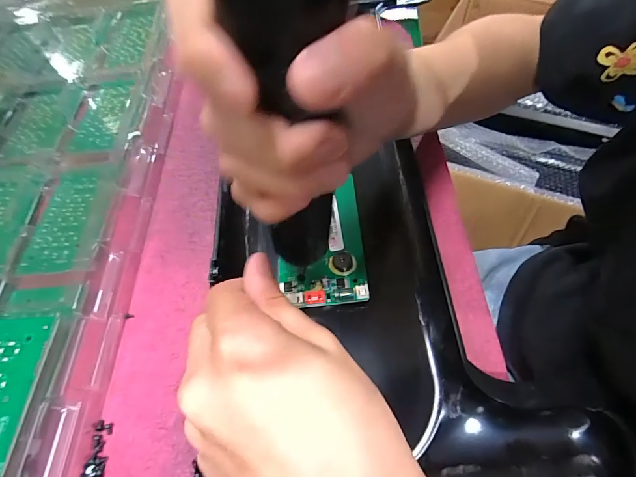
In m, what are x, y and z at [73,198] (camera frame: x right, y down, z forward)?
(-0.201, -0.032, 0.307)

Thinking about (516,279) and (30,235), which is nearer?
(30,235)

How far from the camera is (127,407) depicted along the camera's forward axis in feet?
0.743

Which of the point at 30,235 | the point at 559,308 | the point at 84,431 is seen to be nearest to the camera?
the point at 84,431

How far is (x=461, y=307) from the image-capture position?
242mm

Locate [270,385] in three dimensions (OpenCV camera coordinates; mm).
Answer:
(-16, 50, 125)

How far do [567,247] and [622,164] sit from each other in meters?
0.171

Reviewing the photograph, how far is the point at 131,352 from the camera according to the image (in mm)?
245

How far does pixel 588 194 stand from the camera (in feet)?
1.100

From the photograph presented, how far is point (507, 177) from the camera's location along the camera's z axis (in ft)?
2.349

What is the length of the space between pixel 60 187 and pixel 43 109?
0.115 metres

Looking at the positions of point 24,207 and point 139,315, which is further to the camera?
point 24,207

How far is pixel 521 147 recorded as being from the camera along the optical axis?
79.5cm

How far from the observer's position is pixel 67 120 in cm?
35.2

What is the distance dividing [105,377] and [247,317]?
0.159m

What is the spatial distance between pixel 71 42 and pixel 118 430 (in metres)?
0.417

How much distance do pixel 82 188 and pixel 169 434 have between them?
0.699ft

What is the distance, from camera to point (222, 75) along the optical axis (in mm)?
108

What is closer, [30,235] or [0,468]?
[0,468]

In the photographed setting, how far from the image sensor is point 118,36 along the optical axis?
420 mm

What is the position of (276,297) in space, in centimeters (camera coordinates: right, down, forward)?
(-1.9, 2.8, 17.4)

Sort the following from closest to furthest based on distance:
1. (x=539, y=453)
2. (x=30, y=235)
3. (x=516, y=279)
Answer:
(x=539, y=453), (x=30, y=235), (x=516, y=279)

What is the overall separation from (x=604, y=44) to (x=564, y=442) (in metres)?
0.249
